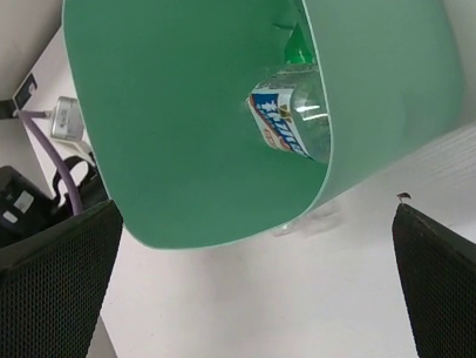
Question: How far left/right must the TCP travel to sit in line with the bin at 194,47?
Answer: Close to 6.6 centimeters left.

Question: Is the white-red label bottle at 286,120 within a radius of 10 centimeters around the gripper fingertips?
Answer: no

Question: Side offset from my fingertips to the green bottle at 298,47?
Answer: Close to 2.9 centimeters right.

